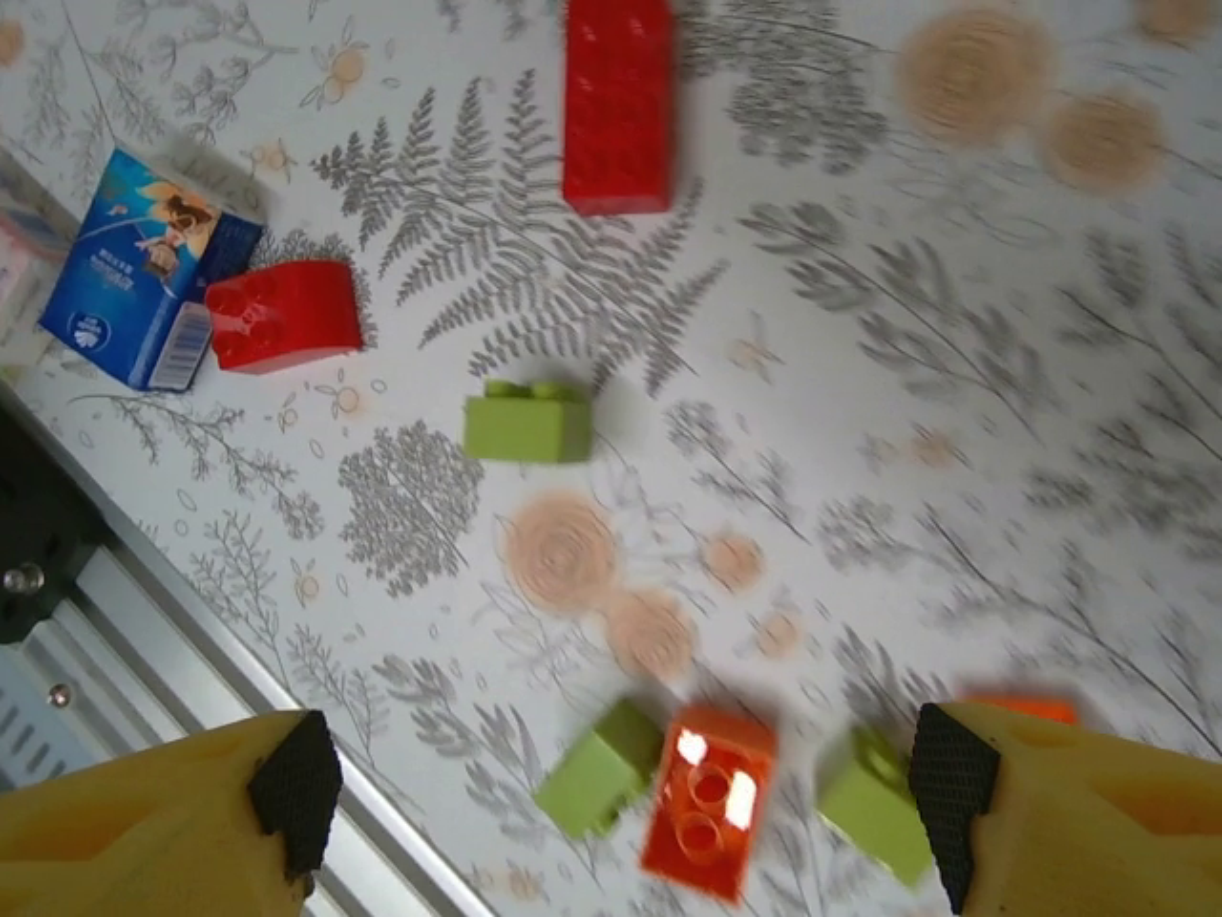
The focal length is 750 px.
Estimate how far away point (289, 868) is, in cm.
8.1
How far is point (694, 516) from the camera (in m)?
0.242
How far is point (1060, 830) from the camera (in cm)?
6.5
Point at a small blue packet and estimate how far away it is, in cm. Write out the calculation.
Pixel: (159, 239)
Endpoints: (103, 369), (192, 183)
Apparent size = sqrt((192 - 103)^2 + (369 - 183)^2) = 206 px
True size: about 7.5 cm
Distance = focal length * true size / apparent size = 750 * 7.5 / 206 = 27.3 cm
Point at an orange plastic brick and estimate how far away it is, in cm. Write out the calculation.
Pixel: (718, 755)
Endpoints: (659, 789), (759, 815)
Apparent size = sqrt((759 - 659)^2 + (815 - 789)^2) = 103 px
True size: about 3.0 cm
Distance = focal length * true size / apparent size = 750 * 3.0 / 103 = 21.8 cm
